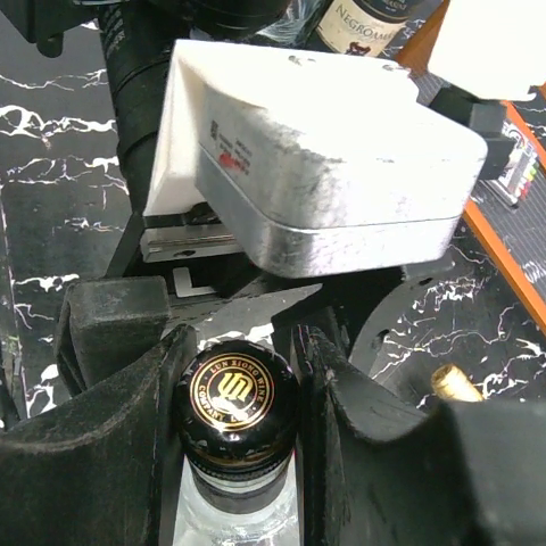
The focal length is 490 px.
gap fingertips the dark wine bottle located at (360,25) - 0.37 m.
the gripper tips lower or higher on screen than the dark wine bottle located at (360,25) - Lower.
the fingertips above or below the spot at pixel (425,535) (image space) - Above.
